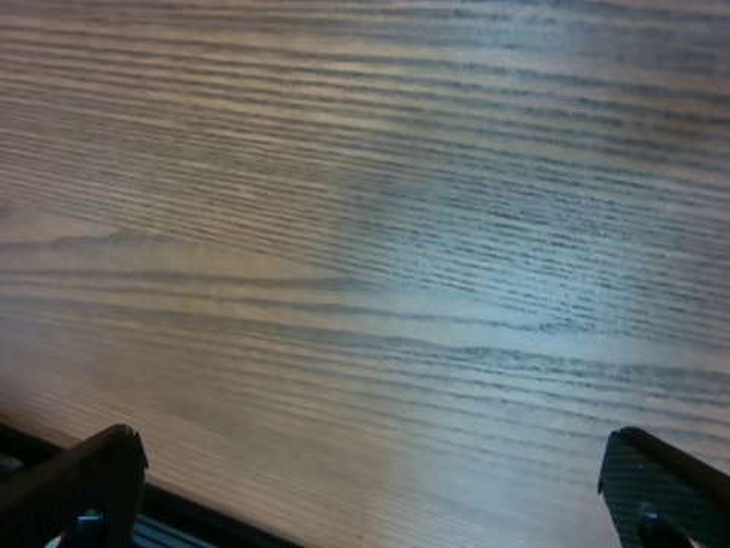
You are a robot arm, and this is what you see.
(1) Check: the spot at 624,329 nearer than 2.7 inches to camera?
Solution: no
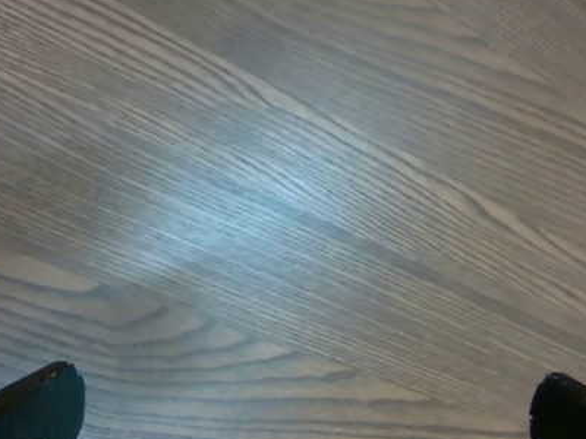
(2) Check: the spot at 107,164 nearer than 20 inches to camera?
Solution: yes
